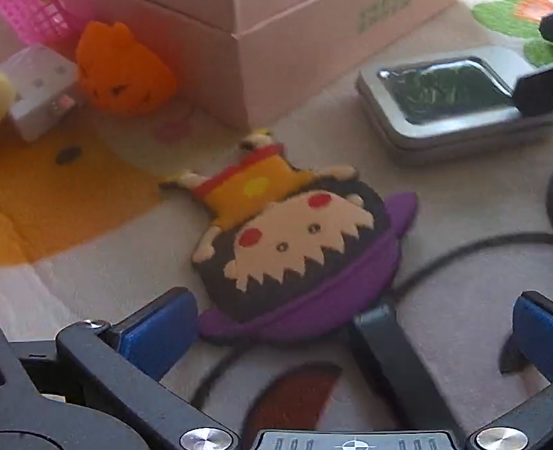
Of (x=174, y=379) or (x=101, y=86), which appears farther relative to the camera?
(x=101, y=86)

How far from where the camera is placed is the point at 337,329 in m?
0.156

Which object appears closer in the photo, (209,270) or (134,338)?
(134,338)

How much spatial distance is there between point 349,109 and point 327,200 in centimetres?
7.2

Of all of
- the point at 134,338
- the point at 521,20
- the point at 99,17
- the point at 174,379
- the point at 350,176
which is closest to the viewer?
the point at 134,338

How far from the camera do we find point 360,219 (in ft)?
0.559

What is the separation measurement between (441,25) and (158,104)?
0.177 m

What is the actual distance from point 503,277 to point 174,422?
0.130 meters

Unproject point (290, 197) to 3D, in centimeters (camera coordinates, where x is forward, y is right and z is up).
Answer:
(18.1, 0.5, 1.0)

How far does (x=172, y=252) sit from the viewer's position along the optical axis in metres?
0.185

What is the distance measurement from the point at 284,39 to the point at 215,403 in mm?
147

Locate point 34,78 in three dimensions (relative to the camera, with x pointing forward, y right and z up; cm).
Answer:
(24.7, -13.7, 7.6)

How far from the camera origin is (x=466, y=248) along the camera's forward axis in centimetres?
17.2

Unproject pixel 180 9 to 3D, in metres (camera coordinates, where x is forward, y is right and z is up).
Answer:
(0.197, -0.043, 0.090)

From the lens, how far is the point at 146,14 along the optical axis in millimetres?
215

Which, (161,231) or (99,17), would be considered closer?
(161,231)

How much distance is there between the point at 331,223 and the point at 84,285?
95 millimetres

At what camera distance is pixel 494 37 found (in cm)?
26.7

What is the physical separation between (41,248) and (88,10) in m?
0.147

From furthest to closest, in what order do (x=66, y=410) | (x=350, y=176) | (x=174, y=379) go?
(x=350, y=176)
(x=174, y=379)
(x=66, y=410)

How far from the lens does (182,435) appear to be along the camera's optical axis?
0.069 metres

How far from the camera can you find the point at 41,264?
187mm

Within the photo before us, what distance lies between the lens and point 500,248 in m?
0.170
